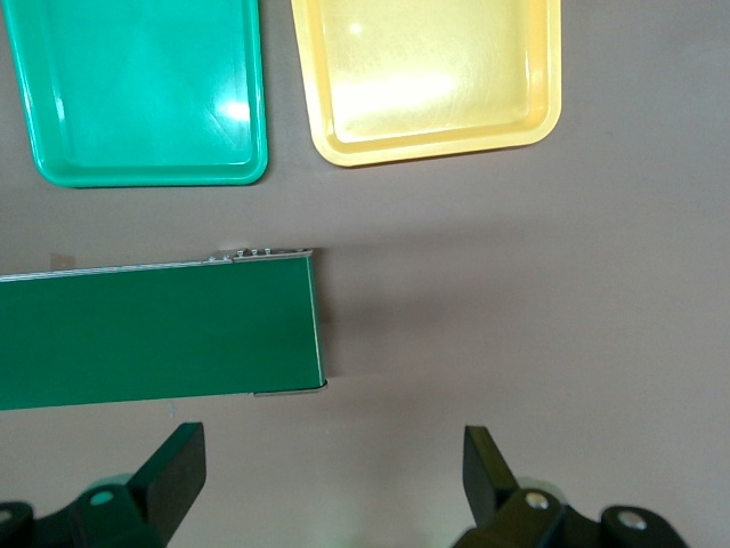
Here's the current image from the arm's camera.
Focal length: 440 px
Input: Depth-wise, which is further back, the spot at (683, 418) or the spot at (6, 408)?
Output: the spot at (683, 418)
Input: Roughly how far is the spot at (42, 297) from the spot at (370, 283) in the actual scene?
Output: ~0.355 m
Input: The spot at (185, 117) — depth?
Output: Maybe 0.485 m.
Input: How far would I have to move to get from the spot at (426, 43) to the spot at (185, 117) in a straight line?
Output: That's roughly 0.274 m.
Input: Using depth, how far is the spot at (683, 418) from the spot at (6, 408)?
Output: My estimate is 0.838 m.
